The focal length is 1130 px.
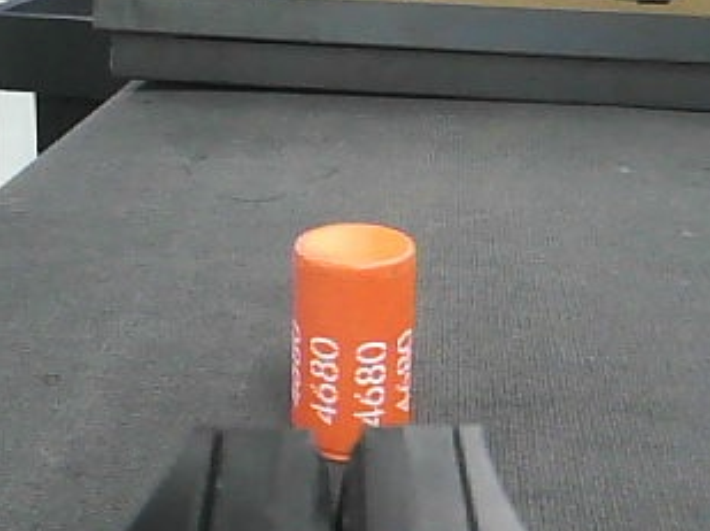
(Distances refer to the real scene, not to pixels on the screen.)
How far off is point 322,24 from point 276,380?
1.576 feet

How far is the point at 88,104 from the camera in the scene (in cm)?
139.6

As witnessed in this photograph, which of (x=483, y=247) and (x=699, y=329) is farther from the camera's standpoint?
(x=483, y=247)

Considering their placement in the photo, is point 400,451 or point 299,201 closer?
point 400,451

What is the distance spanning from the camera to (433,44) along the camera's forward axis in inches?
35.35

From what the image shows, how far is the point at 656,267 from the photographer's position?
61.2cm

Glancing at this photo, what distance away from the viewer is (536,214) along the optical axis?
0.68 metres

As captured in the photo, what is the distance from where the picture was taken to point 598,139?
32.70 inches

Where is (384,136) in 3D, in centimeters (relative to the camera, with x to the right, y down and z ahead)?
(2.1, -9.3, 81.5)

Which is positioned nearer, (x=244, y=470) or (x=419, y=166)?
(x=244, y=470)

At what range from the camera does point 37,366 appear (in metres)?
0.49

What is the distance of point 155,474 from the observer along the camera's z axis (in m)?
0.42

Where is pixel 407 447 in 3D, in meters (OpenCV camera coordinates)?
(0.005, 0.016, 0.106)

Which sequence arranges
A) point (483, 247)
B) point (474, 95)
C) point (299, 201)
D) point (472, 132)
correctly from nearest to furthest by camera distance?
point (483, 247), point (299, 201), point (472, 132), point (474, 95)

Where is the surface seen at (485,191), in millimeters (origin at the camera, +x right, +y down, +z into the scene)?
(81, -46, 715)

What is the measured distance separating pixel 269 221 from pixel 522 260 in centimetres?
14.6

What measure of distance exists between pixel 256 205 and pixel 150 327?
17.2cm

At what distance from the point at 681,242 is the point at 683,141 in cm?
20.9

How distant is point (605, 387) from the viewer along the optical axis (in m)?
0.49

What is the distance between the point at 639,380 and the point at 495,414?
74mm

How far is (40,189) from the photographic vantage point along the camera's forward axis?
2.328 ft

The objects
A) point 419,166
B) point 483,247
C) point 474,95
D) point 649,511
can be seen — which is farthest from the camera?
point 474,95

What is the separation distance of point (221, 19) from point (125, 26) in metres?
0.08
